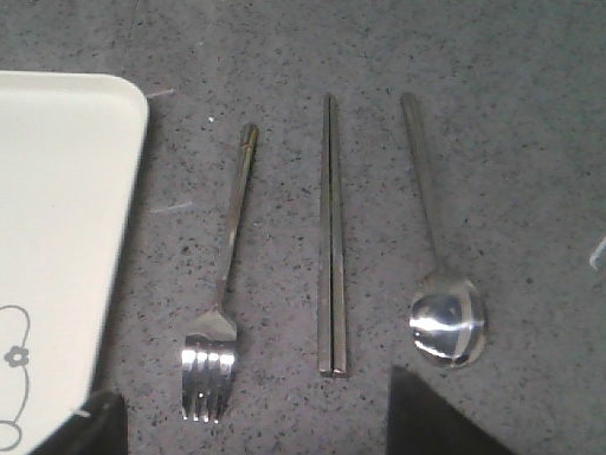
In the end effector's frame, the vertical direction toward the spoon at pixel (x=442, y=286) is down.
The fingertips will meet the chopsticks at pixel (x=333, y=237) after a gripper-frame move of 4.1 cm right, 2.2 cm down and 20.2 cm forward.
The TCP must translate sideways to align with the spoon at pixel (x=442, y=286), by 9.3 cm right.
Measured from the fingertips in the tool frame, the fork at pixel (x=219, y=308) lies 1.9 cm left, 4.9 cm down and 16.8 cm forward.
